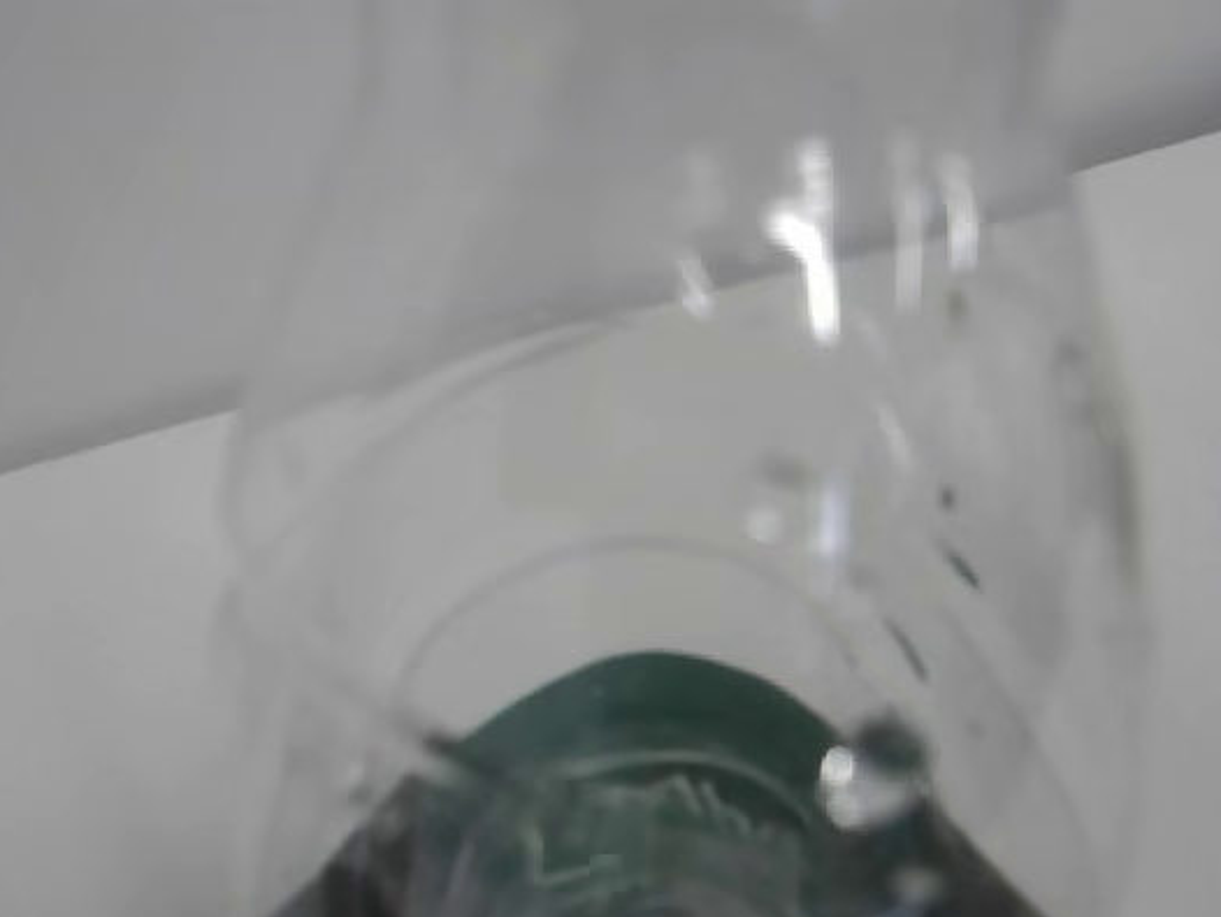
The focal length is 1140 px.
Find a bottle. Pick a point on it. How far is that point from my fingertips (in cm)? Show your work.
Where the fingertips would meet: at (667, 819), depth ≈ 12.0 cm
Bottle: at (514, 470), depth ≈ 29.1 cm
Ahead = object depth - fingertip depth = 29.1 - 12.0 = 17.1 cm
Right of the fingertips ≈ -3.6 cm
Down from the fingertips ≈ -4.4 cm
Total distance = √(ahead² + right² + down²) = √(17.1² + (-3.6)² + (-4.4)²) = 18.0 cm
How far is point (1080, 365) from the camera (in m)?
0.35
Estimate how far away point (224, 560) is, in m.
0.26
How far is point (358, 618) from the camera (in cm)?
24.4
